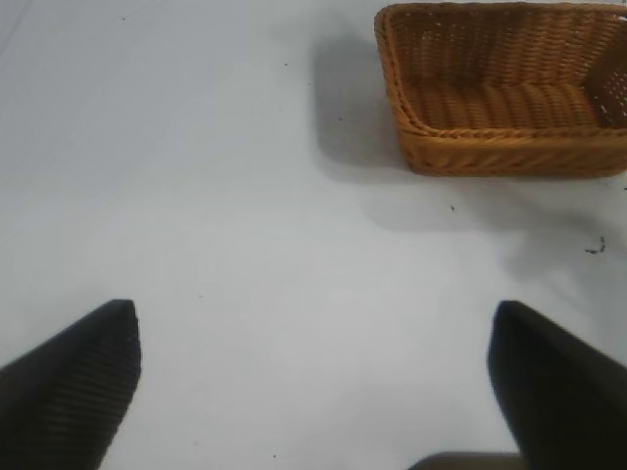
Quick one: depth of the spot at (157, 126)? Round it.

around 45 cm

How far back from the lens is the spot at (400, 313)? Round it.

around 36 cm

How far back from the lens is the basket located at (505, 93)? Round it.

around 51 cm

